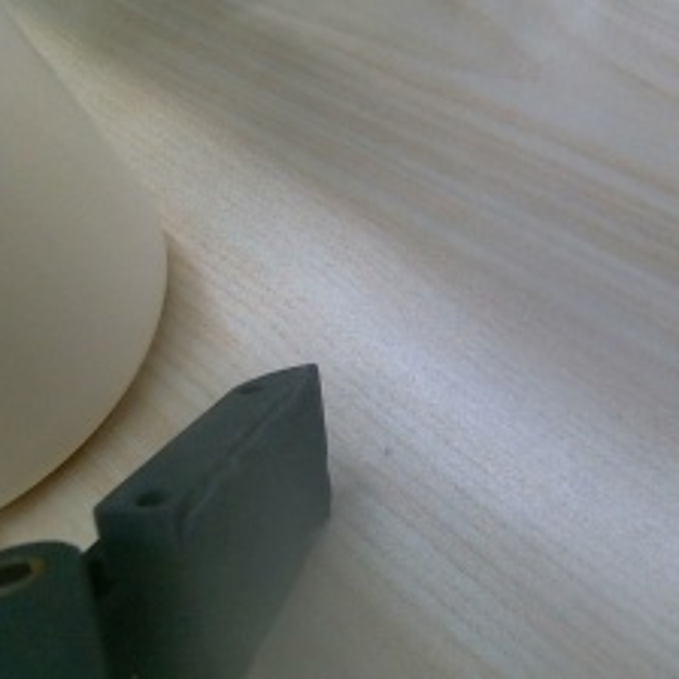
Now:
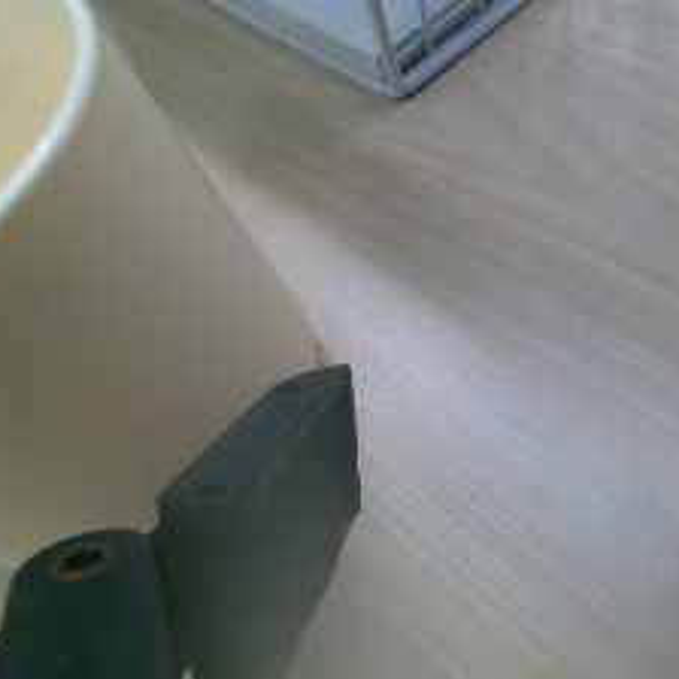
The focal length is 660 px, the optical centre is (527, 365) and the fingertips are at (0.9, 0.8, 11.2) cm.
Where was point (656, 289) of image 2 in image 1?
[633, 187]
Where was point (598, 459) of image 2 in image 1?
[560, 399]
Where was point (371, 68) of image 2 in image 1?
out of view
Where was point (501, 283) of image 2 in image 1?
[432, 180]
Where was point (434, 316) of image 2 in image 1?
[341, 220]
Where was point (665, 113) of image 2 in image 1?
out of view
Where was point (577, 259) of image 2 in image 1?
[531, 152]
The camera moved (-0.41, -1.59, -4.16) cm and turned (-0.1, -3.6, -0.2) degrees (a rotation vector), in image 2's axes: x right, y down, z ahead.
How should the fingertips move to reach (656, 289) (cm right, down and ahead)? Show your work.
Same point in image 1: (633, 187)
Lens distortion: small
With the camera's turn undone = (633, 187) rotated by (0.1, 3.6, 0.2) degrees = (677, 184)
Shift in y = 184 - 289 = -105 px
Pixels from centre = 184 - 365 = -181 px
Depth = (focal length * move down - pixels from centre * move ahead) / shift = (660 * (-1.59) - (-181) * (-4.16)) / (-105) = (-1049.4 - 752.96) / (-105) = -1802.36 / (-105) = 17.2 cm
Right of the camera = (x - centre x) * depth / focal length = (656 - 527) * 17.2 / 660 = 3.4 cm
Down from the camera = (y - centre y) * depth / focal length = (289 - 365) * 17.2 / 660 = -2.0 cm
Offset = (right, down, depth) - fingertips = (3.4, -2.0, 17.2) - (0.9, 0.8, 11.2) = (2.5, -2.8, 6.0) cm
Between the fingers? no
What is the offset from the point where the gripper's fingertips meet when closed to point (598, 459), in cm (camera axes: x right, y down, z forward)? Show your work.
Same point in image 1: (560, 399)
Lens distortion: small
With the camera's turn undone = (560, 399) rotated by (0.1, 3.6, 0.2) degrees = (602, 398)
Shift in y = 398 - 459 = -61 px
Pixels from centre = 398 - 365 = 33 px
Depth = (focal length * move down - pixels from centre * move ahead) / shift = (660 * (-1.59) - 33 * (-4.16)) / (-61) = (-1049.4 - (-137.28)) / (-61) = -912.12 / (-61) = 15.0 cm
Right of the camera = (x - centre x) * depth / focal length = (598 - 527) * 15.0 / 660 = 1.6 cm
Down from the camera = (y - centre y) * depth / focal length = (459 - 365) * 15.0 / 660 = 2.1 cm
Offset = (right, down, depth) - fingertips = (1.6, 2.1, 15.0) - (0.9, 0.8, 11.2) = (0.7, 1.3, 3.8) cm
Between the fingers? no
